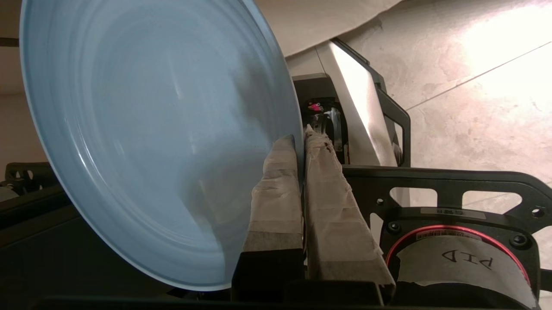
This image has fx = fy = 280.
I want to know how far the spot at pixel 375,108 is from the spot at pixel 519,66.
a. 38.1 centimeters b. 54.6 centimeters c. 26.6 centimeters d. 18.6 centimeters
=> a
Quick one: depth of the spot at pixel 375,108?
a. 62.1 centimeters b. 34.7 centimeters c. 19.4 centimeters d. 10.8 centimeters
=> a
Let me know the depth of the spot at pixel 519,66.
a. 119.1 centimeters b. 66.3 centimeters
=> b
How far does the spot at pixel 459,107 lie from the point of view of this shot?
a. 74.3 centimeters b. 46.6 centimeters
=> a
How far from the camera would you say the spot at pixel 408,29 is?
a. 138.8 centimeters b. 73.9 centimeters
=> b
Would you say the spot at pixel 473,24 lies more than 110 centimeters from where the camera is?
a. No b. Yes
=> a
